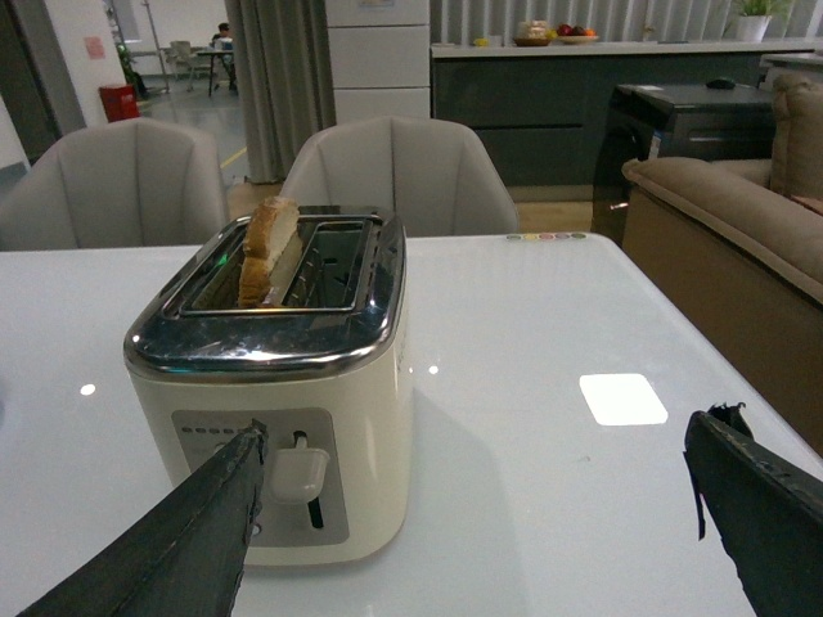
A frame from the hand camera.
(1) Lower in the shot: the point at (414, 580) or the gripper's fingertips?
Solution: The point at (414, 580).
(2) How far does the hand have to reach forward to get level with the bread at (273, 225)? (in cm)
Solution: 23.9 centimetres.
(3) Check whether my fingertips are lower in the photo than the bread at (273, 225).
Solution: Yes.
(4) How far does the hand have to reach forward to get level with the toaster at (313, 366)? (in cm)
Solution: 12.8 centimetres.
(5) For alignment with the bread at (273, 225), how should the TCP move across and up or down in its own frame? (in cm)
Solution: Left by 9.9 centimetres and down by 4.6 centimetres.
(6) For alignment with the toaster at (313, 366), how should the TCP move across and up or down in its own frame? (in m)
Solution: Left by 0.057 metres and down by 0.078 metres.
